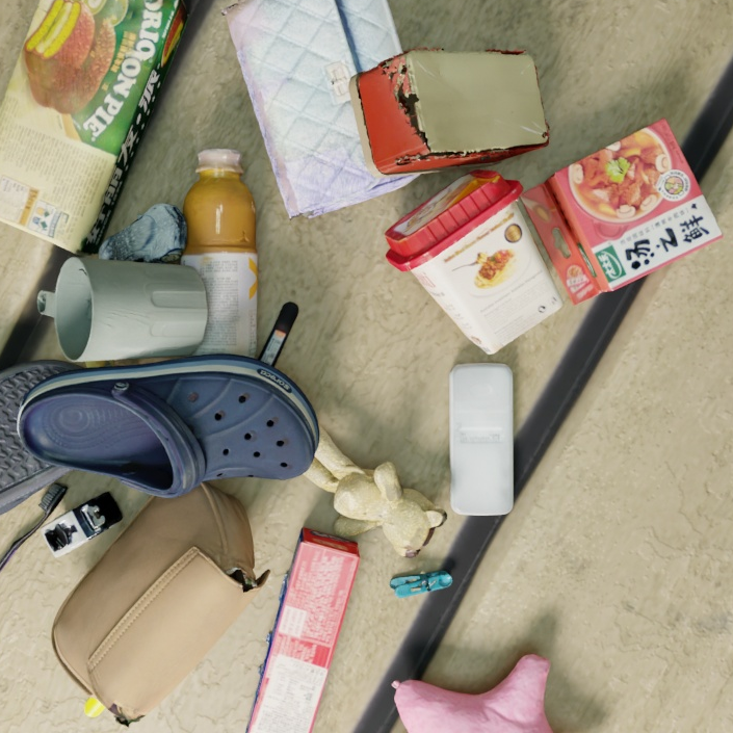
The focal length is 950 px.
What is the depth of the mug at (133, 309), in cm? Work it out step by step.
Edges: (38, 309), (208, 309)
Physical size ≈ 14.3 cm
Size in the image = 208 − 38 = 170 px
Distance = focal length × physical size / size in the image = 950 × 14.3 / 170 = 79.9 cm
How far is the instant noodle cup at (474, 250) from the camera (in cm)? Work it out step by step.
Edges: (435, 194), (530, 330)
Physical size ≈ 13.9 cm
Size in the image = √((530 − 435)² + (330 − 194)²) = 166 px
Distance = focal length × physical size / size in the image = 950 × 13.9 / 166 = 79.5 cm
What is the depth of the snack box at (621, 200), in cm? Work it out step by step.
Edges: (545, 250), (695, 177)
Physical size ≈ 14.3 cm
Size in the image = √((695 − 545)² + (250 − 177)²) = 167 px
Distance = focal length × physical size / size in the image = 950 × 14.3 / 167 = 81.3 cm
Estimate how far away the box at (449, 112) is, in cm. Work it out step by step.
Edges: (355, 119), (540, 92)
Physical size ≈ 14.9 cm
Size in the image = √((540 − 355)² + (119 − 92)²) = 187 px
Distance = focal length × physical size / size in the image = 950 × 14.9 / 187 = 75.7 cm
